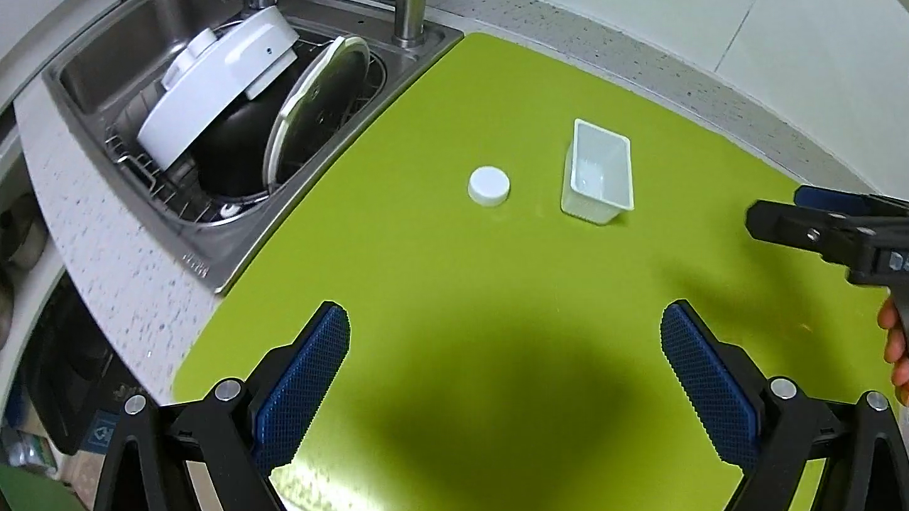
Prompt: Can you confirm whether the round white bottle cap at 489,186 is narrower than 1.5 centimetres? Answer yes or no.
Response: No

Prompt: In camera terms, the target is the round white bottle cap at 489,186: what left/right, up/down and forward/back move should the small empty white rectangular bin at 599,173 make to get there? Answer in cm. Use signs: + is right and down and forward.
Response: [-9.7, 1.3, -4.4]

